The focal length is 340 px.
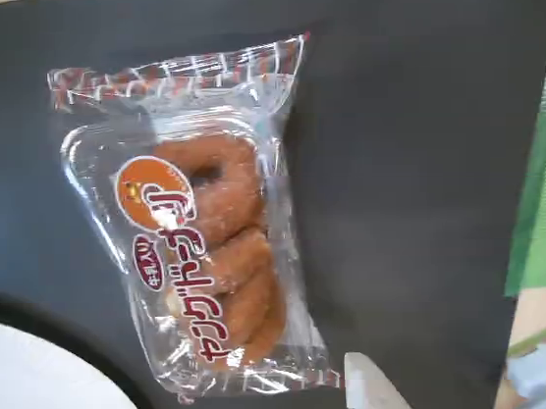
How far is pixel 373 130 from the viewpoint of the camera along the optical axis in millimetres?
132

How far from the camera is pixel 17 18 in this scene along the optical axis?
4.55 inches

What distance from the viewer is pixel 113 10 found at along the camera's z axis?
0.115 metres

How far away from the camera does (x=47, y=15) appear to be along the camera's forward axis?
11.5 centimetres
